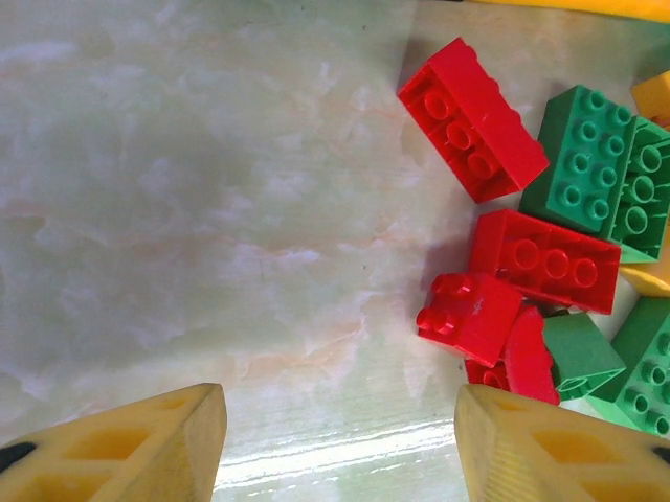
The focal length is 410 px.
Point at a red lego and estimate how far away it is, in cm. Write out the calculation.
Location: (454, 101)
Edges: (427, 62), (520, 190)
Size in pixels = √((520 - 427)² + (190 - 62)²) = 158 px
True size ≈ 6.2 cm
Distance from the camera = focal length × true size / size in pixels = 410 × 6.2 / 158 = 16.1 cm
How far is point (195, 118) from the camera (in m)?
0.164
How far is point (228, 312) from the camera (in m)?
0.162
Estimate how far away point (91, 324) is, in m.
0.150
